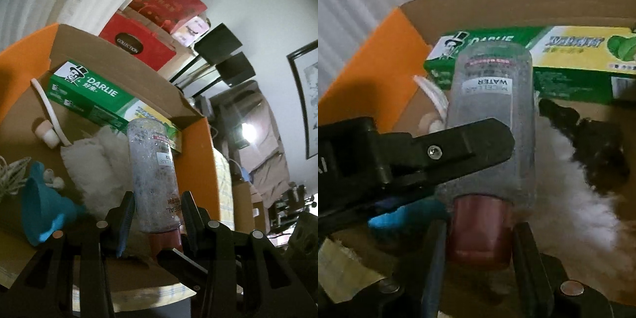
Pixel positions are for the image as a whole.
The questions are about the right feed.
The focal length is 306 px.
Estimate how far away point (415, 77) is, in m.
0.340
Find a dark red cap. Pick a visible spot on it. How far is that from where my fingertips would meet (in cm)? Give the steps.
Where the fingertips would meet: at (481, 234), depth: about 12.9 cm
Dark red cap: at (478, 229), depth: about 10.7 cm
Forward = object depth - fingertip depth = 10.7 - 12.9 = -2.2 cm
Right of the fingertips: about -0.1 cm
Down from the fingertips: about -0.8 cm
Distance = sqrt(forward^2 + right^2 + down^2) = sqrt((-2.2)^2 + (-0.1)^2 + (-0.8)^2) = 2.3 cm
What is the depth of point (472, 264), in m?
0.104
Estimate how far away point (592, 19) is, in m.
0.242
